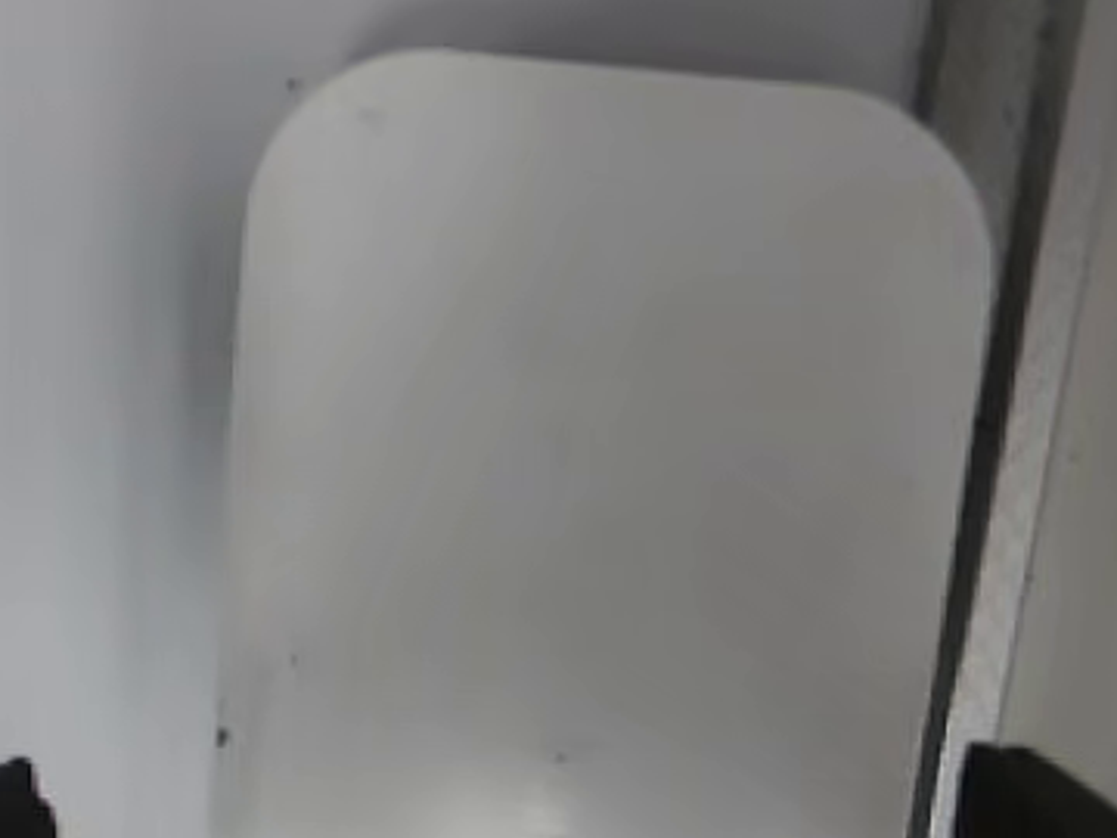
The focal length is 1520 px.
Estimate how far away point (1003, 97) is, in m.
0.144
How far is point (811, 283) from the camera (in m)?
0.129
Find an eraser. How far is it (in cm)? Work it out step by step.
Pixel: (581, 749)
Edges: (217, 683), (920, 737)
Apparent size = √((920 - 217)² + (737 - 683)²) = 705 px
True size ≈ 6.4 cm
Distance = focal length · true size / apparent size = 1520 · 6.4 / 705 = 13.8 cm
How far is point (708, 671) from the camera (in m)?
0.136
